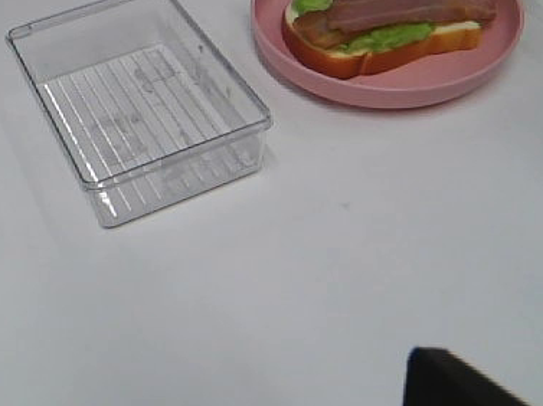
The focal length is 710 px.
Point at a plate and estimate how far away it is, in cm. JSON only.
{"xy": [429, 81], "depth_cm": 54.3}
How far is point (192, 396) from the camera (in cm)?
39.0
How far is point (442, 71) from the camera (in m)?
0.549
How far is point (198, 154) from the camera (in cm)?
46.3
